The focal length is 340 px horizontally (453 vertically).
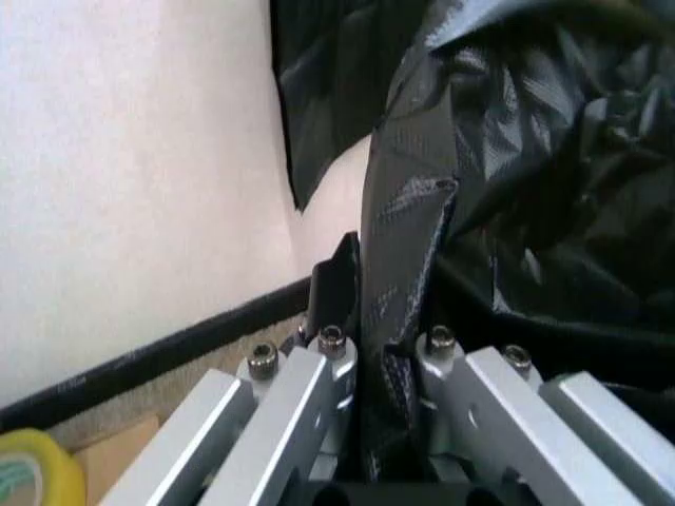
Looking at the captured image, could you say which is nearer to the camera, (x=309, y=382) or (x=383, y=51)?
(x=309, y=382)

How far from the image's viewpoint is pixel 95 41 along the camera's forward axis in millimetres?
274

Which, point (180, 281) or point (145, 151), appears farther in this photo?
point (180, 281)

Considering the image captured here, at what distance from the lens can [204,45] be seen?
12.13 inches

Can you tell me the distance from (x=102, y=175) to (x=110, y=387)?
249 millimetres

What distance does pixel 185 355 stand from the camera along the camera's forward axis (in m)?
0.493

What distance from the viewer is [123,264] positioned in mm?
386

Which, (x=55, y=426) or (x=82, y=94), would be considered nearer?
(x=82, y=94)

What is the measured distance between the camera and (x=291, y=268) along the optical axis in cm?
50.4

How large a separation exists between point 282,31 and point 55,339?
0.384 m

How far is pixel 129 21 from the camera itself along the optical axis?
27.6cm

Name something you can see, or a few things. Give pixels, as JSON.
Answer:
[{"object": "garbage bag", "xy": [527, 190]}]

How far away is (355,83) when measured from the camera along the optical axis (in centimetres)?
37.1

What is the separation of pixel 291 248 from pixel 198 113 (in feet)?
0.626

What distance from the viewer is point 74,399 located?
1.460ft

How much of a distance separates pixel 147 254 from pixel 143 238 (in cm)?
1.8

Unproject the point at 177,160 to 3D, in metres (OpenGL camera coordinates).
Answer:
(-0.165, 0.075, -0.354)

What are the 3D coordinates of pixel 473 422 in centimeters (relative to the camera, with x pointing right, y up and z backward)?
(3.1, -2.8, -7.6)
